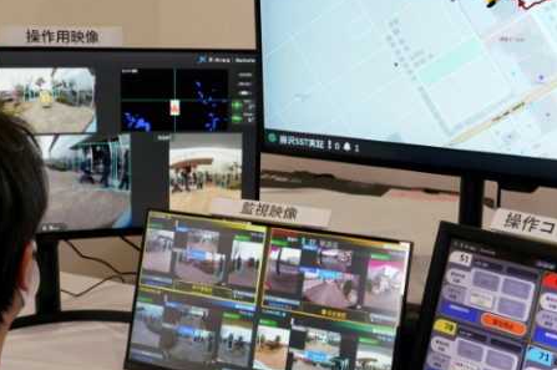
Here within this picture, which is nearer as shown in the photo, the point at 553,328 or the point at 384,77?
the point at 553,328

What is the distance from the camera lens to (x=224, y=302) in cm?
130

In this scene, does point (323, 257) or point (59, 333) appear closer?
point (323, 257)

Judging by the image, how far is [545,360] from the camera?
1.11 m

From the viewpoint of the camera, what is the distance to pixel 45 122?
4.87ft

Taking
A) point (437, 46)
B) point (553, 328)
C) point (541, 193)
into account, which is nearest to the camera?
point (553, 328)

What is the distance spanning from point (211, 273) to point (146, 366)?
8.0 inches

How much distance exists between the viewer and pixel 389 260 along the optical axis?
4.03ft

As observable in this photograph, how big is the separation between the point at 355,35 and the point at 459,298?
509 millimetres

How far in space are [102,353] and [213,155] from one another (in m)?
0.45

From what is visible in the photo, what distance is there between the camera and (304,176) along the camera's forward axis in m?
2.58

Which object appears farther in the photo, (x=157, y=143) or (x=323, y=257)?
(x=157, y=143)

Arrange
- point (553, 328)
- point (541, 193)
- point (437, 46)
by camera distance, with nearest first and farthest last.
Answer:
point (553, 328) → point (437, 46) → point (541, 193)

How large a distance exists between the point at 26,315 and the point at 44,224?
0.21 metres

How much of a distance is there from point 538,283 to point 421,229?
2.45ft

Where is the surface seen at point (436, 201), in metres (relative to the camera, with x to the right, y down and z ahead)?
(0.44, 0.05, 2.22)

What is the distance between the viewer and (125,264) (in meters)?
2.34

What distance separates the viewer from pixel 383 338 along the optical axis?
3.97ft

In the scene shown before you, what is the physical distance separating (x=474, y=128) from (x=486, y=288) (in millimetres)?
306

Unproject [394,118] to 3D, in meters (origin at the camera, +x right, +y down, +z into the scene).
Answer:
(0.21, -0.12, 1.43)

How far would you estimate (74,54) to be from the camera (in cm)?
149

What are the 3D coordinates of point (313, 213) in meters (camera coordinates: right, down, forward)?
(0.06, 0.05, 1.29)

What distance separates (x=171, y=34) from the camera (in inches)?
112
